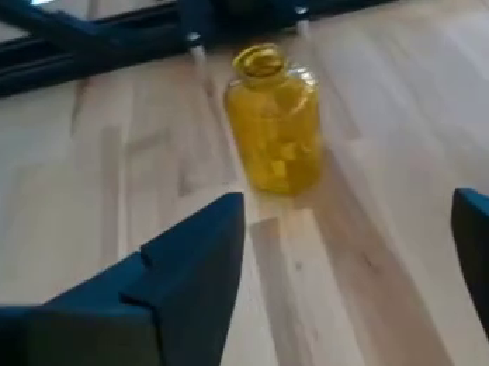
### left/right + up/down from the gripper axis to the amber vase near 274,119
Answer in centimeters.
3.0 left; 3.5 down

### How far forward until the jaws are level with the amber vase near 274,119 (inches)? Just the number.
6.6

